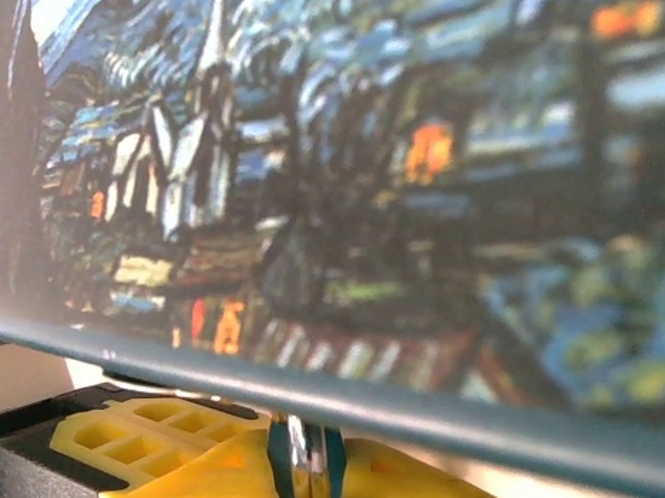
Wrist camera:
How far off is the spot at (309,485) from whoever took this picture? The camera is 0.074 meters from the spot at (309,485).
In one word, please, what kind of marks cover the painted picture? Brushstrokes
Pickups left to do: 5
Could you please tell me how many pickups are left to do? 5 pickups
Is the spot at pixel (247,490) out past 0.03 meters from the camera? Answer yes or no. yes
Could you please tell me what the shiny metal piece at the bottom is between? Two dark teal pieces
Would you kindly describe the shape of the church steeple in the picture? The steeple is tall and narrow, tapering towards the top.
